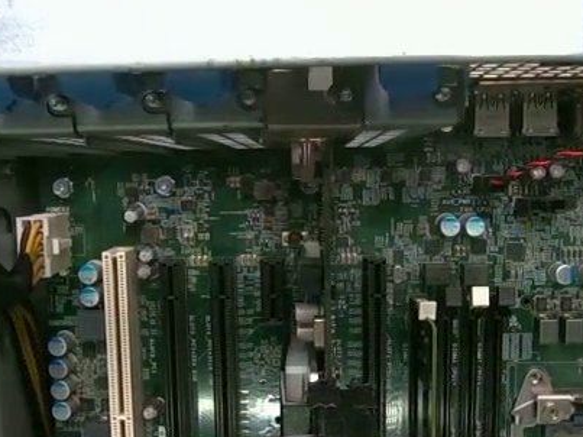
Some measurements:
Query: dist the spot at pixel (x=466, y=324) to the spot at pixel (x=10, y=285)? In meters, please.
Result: 0.168
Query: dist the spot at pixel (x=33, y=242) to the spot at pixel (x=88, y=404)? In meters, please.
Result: 0.076
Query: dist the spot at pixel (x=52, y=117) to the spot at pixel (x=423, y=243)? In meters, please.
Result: 0.153
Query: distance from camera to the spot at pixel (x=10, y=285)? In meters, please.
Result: 0.179
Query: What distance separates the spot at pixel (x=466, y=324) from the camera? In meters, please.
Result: 0.229
